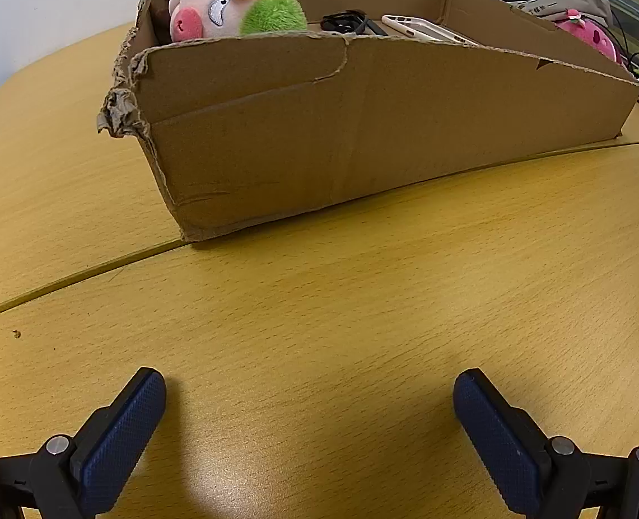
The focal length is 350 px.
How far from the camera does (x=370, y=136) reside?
126mm

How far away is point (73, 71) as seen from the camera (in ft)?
1.14

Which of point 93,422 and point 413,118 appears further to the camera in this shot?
point 413,118

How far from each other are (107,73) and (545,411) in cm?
48.7

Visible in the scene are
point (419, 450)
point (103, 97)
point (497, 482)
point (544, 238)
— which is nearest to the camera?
point (497, 482)

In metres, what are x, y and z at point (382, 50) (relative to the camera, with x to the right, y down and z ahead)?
(0.020, -0.064, 0.091)

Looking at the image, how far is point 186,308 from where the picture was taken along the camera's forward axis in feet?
0.41

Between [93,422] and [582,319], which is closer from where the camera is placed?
[93,422]

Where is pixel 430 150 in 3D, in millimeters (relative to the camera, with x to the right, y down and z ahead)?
(52, -51, 148)

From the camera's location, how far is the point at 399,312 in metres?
0.13

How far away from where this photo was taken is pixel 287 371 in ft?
0.37

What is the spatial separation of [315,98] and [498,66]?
0.263 feet

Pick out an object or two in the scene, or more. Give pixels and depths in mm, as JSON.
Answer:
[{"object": "white phone", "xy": [422, 28], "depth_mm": 337}, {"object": "long cardboard box", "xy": [372, 131], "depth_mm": 124}]

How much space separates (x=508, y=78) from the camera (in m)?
0.12

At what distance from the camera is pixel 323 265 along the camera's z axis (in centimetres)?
14.1

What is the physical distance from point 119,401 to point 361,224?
0.12 m

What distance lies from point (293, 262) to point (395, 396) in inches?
2.61

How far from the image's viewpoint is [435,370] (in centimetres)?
11.4
